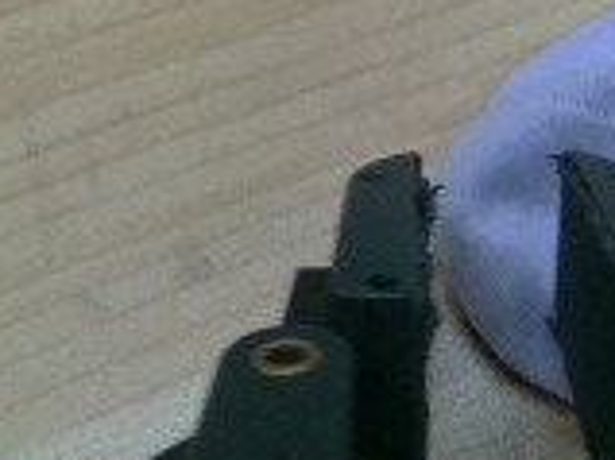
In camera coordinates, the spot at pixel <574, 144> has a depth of 10.1 cm.
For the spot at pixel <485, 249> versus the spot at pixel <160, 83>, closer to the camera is the spot at pixel <485, 249>.
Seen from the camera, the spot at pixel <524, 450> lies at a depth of 11.2 cm.
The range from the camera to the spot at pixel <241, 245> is 12.9 cm.
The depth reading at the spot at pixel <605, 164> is 9.1 cm.
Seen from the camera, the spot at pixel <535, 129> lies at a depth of 9.9 cm.
